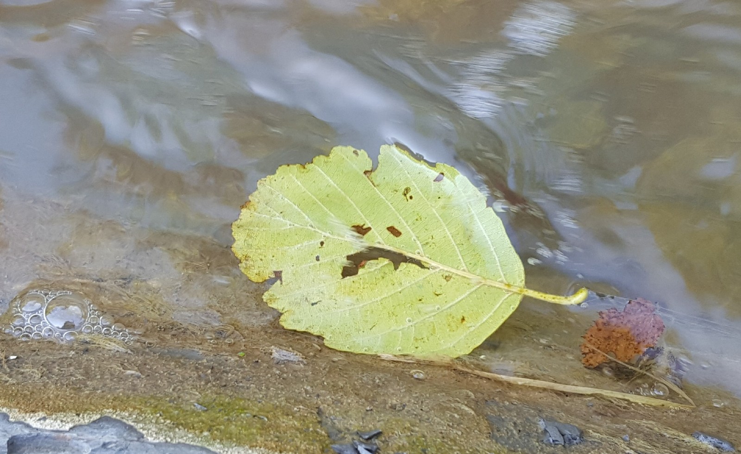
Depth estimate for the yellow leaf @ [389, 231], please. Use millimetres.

From where the picture was taken, the yellow leaf @ [389, 231] is about 164 mm away.

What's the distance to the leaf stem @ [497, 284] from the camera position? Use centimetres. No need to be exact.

The leaf stem @ [497, 284] has a depth from the camera of 16 cm.

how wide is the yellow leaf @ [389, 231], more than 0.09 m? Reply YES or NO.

NO

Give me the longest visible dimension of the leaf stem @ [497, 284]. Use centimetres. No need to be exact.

At its longest, the leaf stem @ [497, 284] measures roughly 5 cm.

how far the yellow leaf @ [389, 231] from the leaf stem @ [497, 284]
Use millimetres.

Straight-line distance, the yellow leaf @ [389, 231] to the leaf stem @ [497, 284]: 28 mm.

